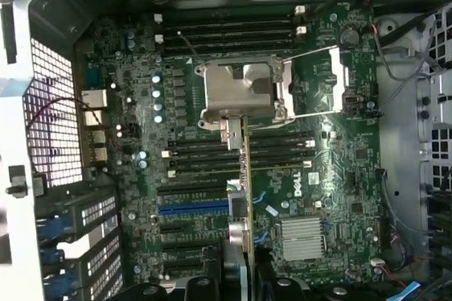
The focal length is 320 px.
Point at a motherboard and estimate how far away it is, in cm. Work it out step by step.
Pixel: (158, 145)
Opposite edges: (89, 155), (378, 140)
Size in the image = sqrt((378 - 89)^2 + (155 - 140)^2) = 289 px
Real size ≈ 30.5 cm
Depth = focal length * real size / size in the image = 320 * 30.5 / 289 = 33.8 cm
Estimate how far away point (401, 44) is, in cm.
35.5
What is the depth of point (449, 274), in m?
0.277
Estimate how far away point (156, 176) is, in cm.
33.8
